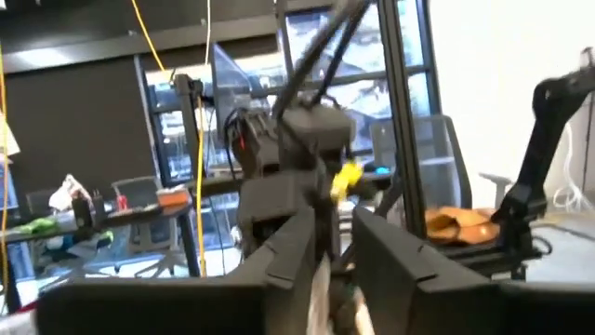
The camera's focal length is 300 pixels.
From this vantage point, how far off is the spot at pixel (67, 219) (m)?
2.321
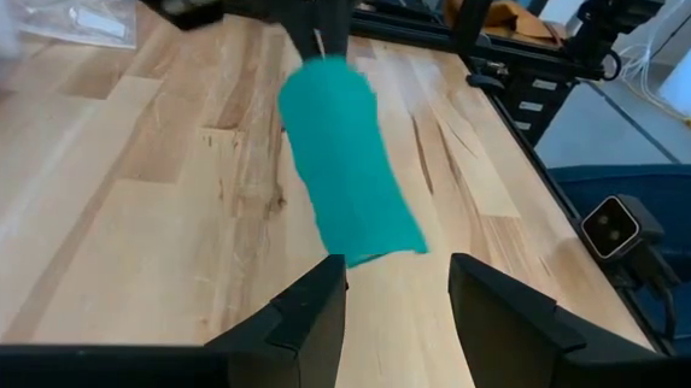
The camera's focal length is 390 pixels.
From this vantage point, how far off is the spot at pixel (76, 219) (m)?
0.284
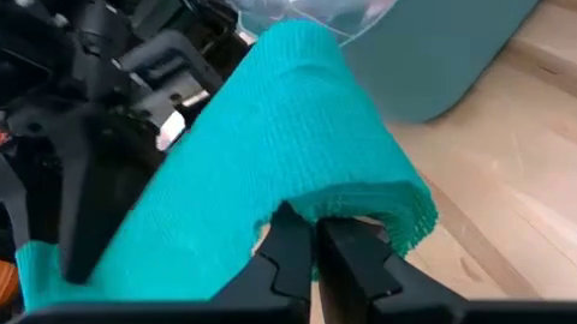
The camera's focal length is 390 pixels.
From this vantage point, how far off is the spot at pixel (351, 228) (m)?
0.084
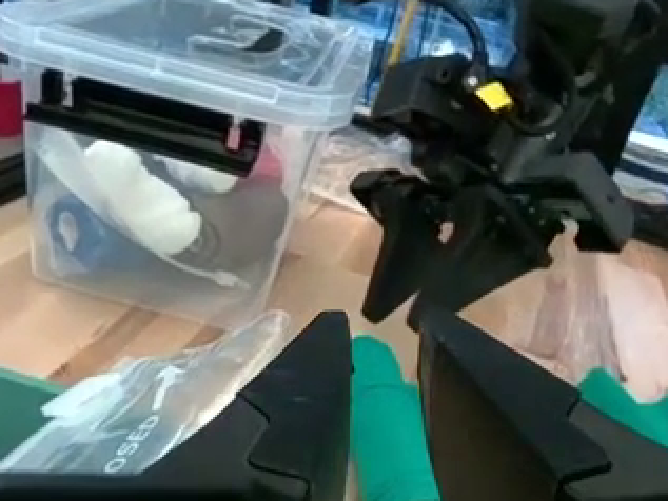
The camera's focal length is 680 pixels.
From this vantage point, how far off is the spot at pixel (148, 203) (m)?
0.418
